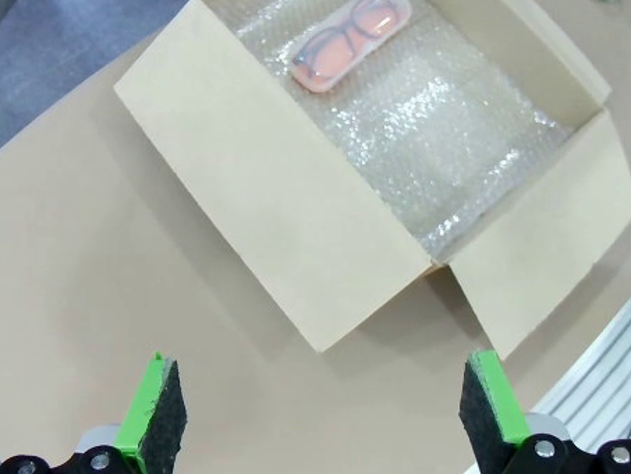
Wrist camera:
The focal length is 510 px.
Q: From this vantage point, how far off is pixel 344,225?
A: 42.2 cm
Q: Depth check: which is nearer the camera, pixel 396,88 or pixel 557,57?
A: pixel 557,57
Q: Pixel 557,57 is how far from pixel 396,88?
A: 18.2 cm
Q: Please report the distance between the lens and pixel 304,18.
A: 54.7 cm
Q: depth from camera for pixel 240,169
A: 44.3 cm
